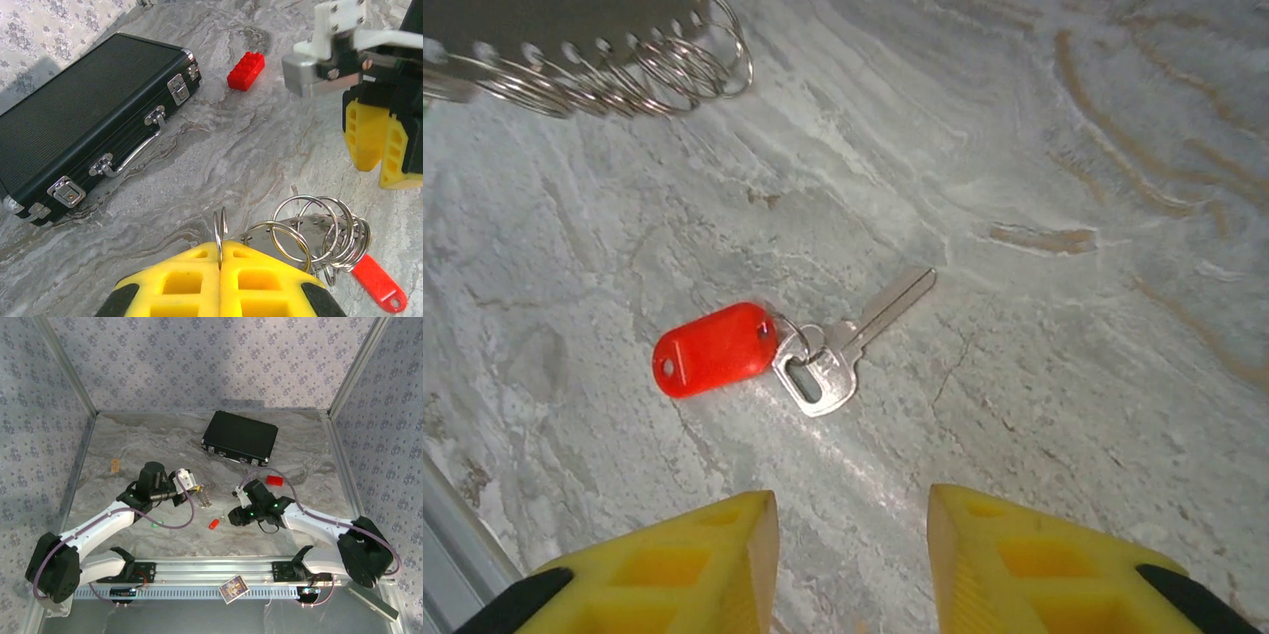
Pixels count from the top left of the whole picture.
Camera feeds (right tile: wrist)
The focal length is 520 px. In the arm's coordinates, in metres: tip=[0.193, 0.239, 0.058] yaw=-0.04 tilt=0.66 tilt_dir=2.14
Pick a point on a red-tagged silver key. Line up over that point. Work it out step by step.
Red-tagged silver key: at (780, 354)
Going straight down, the gripper lands at: (921, 467)
Offset right in the picture ≈ -0.040 m
Offset up in the picture ≈ 0.030 m
Picture right, in the arm's axes = (cos(yaw), sin(yaw)) = (cos(-0.04), sin(-0.04)) = (0.999, -0.040)
Picture up, in the arm's axes = (-sin(yaw), cos(yaw)) = (0.040, 0.999)
Move = offset right × picture right + offset up × picture up = -0.040 × (0.999, -0.040) + 0.030 × (0.040, 0.999) = (-0.039, 0.032) m
Target = tip + move = (0.193, 0.239) + (-0.039, 0.032) = (0.154, 0.271) m
Length of the move = √((-0.039)² + 0.032²) = 0.050 m
Lined up already (within 0.02 m)? 0.050 ≥ 0.02, so no
